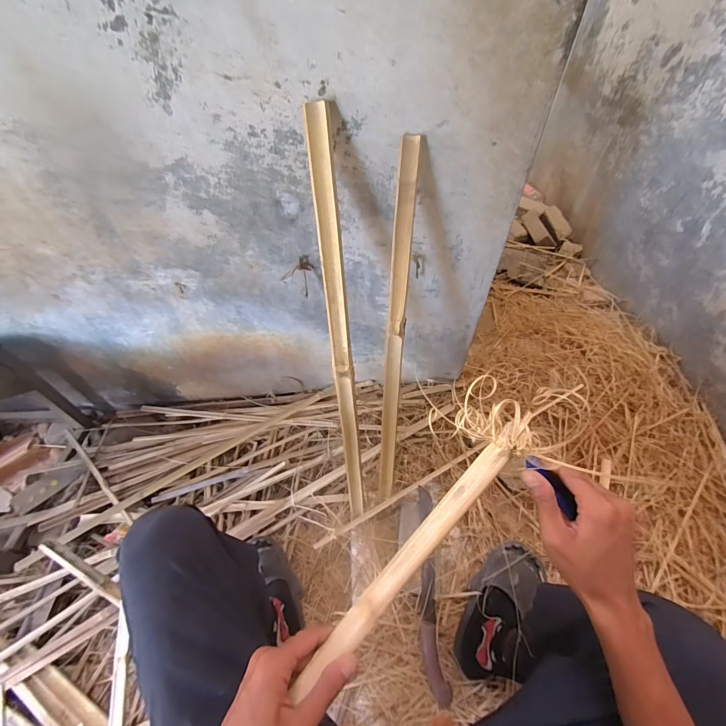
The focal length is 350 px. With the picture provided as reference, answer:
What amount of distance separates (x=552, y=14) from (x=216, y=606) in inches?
33.73

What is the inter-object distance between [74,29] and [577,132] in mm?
1722

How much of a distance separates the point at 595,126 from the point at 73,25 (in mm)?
1660

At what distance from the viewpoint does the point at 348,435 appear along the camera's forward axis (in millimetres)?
767

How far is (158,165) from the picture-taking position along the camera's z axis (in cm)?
56.4

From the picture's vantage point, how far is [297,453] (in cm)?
101.6

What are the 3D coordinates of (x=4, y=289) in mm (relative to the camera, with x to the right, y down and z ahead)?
(-754, -154, 727)

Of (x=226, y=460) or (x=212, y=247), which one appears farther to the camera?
(x=226, y=460)

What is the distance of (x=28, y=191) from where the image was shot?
0.563 m

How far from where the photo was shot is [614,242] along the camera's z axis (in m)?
1.313

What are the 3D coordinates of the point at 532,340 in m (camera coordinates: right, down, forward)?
(0.611, -0.080, 1.249)

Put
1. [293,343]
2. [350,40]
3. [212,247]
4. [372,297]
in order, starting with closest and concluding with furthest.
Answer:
[350,40] → [212,247] → [372,297] → [293,343]

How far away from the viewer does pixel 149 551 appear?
41.5 cm

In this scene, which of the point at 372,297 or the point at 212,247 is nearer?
the point at 212,247

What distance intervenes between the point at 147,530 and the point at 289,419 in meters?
0.603

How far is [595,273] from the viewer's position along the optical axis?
139.8cm

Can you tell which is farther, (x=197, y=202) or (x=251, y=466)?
(x=251, y=466)

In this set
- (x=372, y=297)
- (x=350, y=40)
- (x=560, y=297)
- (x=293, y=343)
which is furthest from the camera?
(x=560, y=297)

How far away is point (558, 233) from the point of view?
4.939 ft

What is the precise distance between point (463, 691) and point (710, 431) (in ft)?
3.023

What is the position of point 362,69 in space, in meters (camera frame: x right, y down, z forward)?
(0.000, -0.407, 0.478)

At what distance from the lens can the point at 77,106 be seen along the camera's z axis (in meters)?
0.506

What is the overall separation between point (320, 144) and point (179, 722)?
74.7 centimetres
